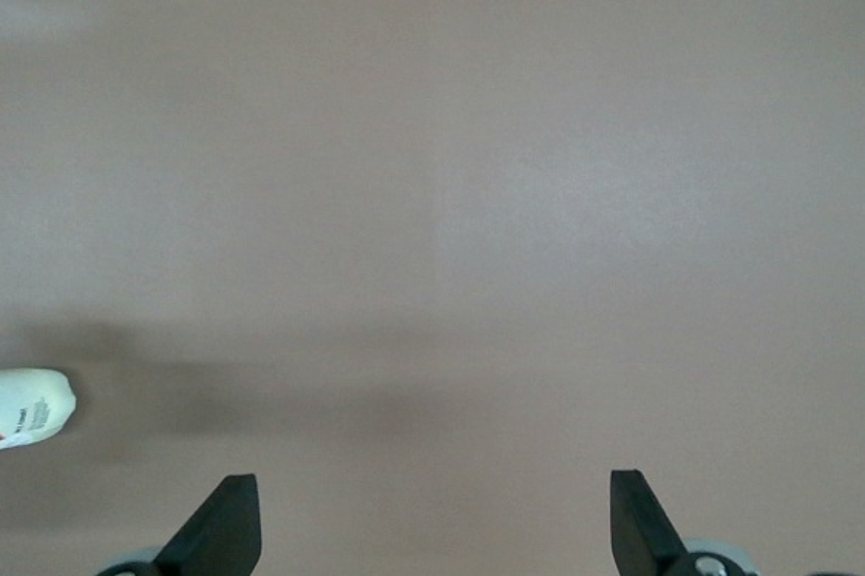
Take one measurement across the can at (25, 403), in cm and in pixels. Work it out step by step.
Real size: about 7.1 cm
Opposite edges: (23, 370), (28, 444)
Apparent size = sqrt((28 - 23)^2 + (444 - 370)^2) = 74 px
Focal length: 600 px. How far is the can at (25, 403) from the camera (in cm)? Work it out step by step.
Distance = focal length * real size / apparent size = 600 * 7.1 / 74 = 57.6 cm
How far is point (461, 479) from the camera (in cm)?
63.7
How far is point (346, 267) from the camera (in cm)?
63.5
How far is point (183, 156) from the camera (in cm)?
63.7
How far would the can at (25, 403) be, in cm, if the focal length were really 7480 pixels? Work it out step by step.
Distance = focal length * real size / apparent size = 7480 * 7.1 / 74 = 717.7 cm
